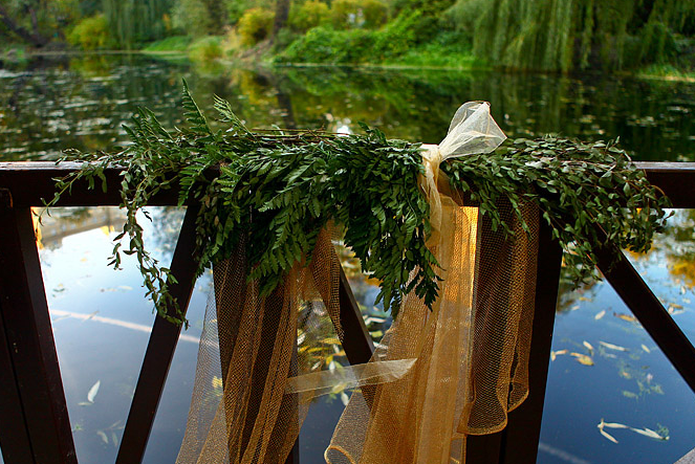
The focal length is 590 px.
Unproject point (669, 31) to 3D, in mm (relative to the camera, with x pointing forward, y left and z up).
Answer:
(6076, -3230, 2009)

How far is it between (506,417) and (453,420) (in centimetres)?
11

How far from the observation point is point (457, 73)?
1028cm

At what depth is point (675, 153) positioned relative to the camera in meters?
5.76

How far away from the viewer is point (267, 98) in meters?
8.99

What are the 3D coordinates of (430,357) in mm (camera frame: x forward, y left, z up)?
(1005, -141, -215)

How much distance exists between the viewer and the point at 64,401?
1.19 meters

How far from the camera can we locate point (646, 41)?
672 centimetres

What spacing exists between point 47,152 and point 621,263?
6014mm

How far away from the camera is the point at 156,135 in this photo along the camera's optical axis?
95cm

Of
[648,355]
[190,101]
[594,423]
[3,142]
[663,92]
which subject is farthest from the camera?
[663,92]

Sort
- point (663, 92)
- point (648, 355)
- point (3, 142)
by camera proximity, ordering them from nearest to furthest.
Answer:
point (648, 355)
point (3, 142)
point (663, 92)

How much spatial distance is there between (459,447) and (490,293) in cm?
29

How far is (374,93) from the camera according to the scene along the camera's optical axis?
9.50 m

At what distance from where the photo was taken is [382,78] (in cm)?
1119

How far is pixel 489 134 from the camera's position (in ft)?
3.09

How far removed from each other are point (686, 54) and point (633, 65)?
141 centimetres

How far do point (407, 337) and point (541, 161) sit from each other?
0.36 metres

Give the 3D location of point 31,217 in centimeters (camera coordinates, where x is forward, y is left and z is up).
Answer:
(105, 57, 3)

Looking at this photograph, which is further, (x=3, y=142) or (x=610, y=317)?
(x=3, y=142)

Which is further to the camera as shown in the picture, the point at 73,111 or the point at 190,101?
the point at 73,111

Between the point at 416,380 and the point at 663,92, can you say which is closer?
the point at 416,380

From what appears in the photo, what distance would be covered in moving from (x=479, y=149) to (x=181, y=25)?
39.2 feet
